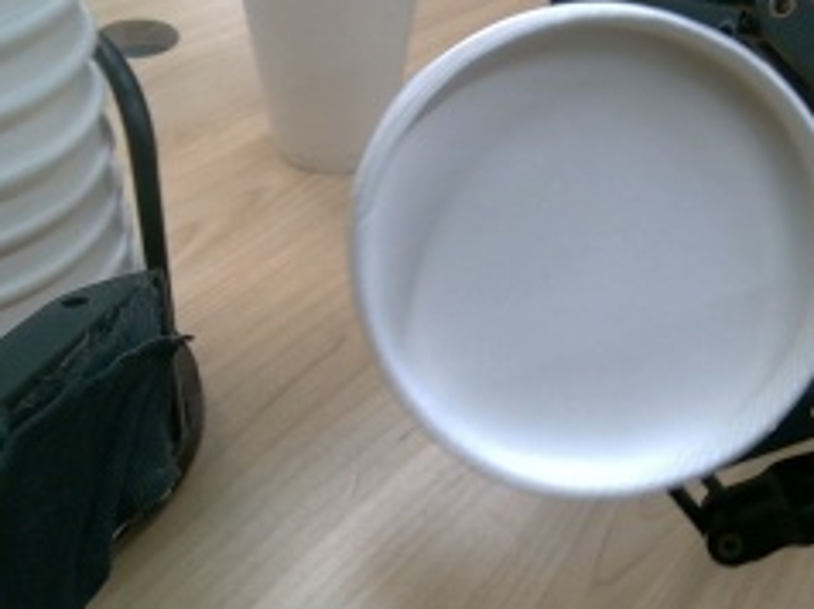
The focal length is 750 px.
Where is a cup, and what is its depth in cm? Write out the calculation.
Position in the image: (603, 224)
Endpoints: (601, 5), (601, 494)
Size in the image = 494 − 5 = 489 px
Actual size ≈ 5.9 cm
Distance = focal length × actual size / size in the image = 750 × 5.9 / 489 = 9.0 cm
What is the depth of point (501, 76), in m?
0.09
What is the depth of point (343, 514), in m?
0.24
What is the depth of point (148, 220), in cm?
19.4
